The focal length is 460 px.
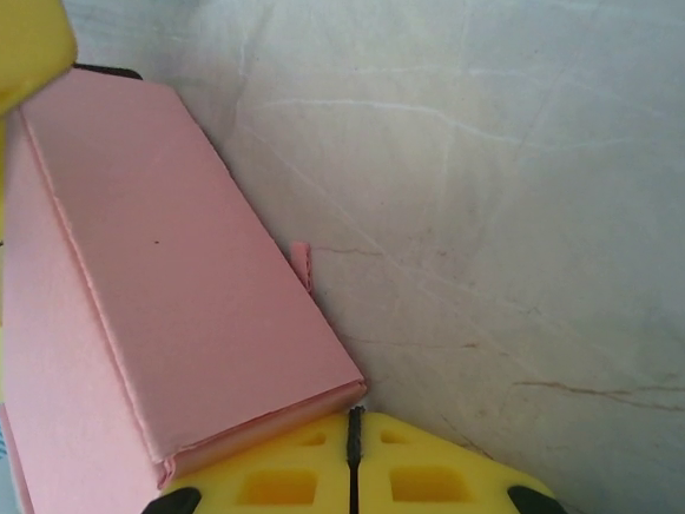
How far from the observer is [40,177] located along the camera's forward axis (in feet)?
0.294

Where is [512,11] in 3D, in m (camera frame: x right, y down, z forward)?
(0.023, -0.034, 0.063)

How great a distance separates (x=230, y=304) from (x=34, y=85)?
0.164 feet

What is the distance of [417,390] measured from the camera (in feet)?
0.277

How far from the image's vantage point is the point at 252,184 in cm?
11.4

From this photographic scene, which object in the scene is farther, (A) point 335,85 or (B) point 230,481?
(A) point 335,85

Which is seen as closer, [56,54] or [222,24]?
[56,54]

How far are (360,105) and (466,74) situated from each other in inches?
0.87

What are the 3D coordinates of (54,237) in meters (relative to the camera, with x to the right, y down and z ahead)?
(-0.054, -0.004, 0.087)

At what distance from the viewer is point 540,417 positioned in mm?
68

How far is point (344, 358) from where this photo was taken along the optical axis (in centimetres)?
8.9

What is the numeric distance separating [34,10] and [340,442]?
8.8 cm

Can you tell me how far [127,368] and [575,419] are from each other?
0.067 metres

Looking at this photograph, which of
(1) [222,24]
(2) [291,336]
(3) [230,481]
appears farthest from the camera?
(1) [222,24]

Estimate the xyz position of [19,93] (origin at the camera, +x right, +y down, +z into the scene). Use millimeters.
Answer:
(-54, -27, 77)

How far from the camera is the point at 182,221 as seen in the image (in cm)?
9.5

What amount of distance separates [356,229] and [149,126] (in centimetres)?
5.8

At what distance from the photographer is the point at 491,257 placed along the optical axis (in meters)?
0.070

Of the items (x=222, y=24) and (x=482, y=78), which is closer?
(x=482, y=78)

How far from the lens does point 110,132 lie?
103 mm

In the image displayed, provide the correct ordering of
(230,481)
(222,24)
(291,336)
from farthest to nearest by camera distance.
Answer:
(222,24) > (291,336) > (230,481)

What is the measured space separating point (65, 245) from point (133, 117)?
0.135 feet

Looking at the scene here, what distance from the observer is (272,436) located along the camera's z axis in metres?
0.074
